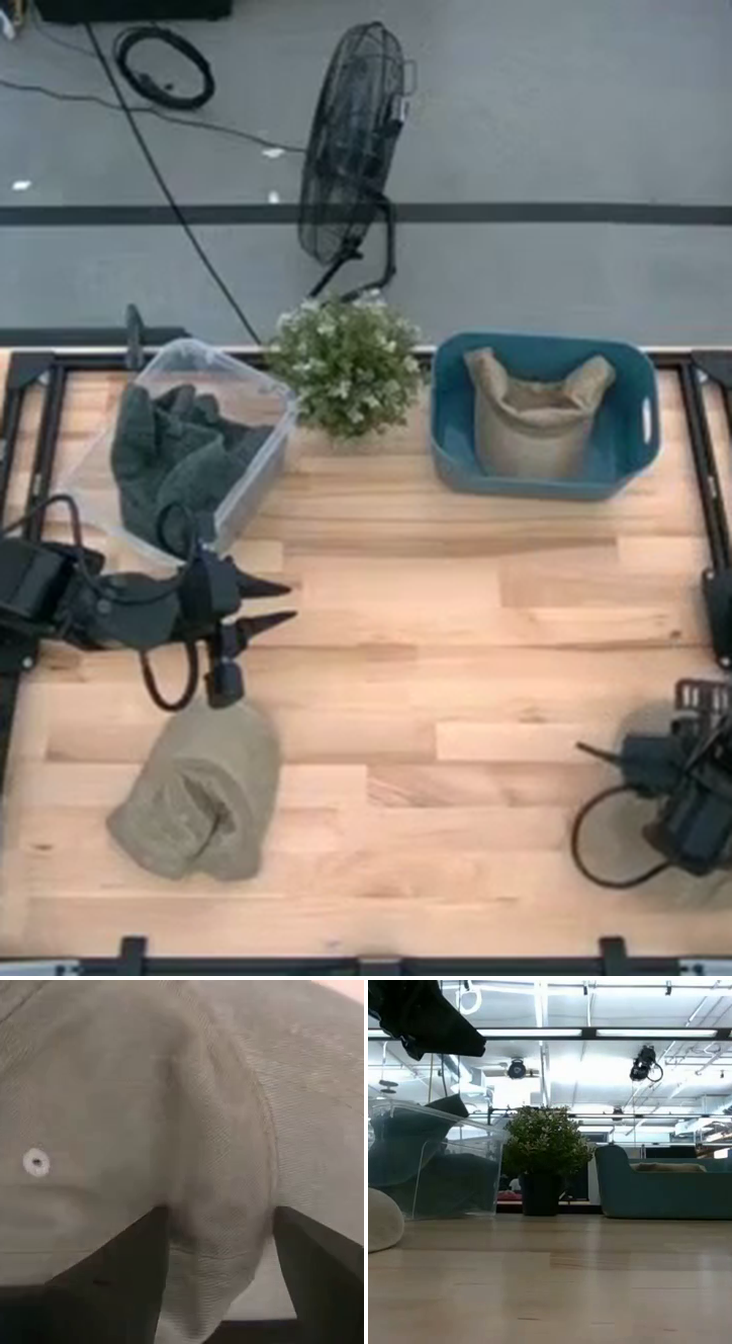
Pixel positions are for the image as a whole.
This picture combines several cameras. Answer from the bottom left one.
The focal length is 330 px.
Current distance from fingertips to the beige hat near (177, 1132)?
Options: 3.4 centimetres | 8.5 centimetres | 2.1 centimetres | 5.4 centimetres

3.4 centimetres

